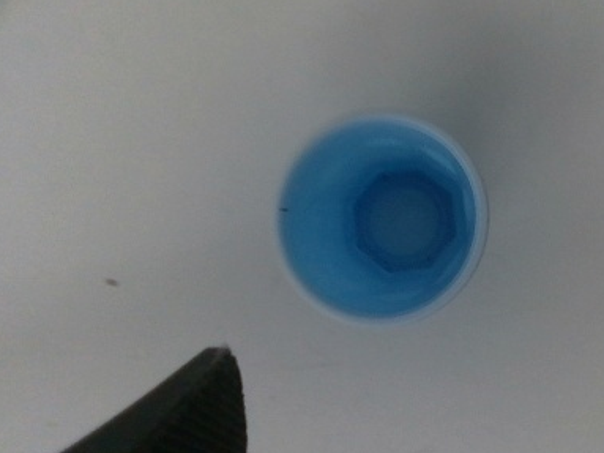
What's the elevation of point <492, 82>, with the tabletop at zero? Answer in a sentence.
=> Relative to the tabletop, the height of point <492, 82> is 0 millimetres.
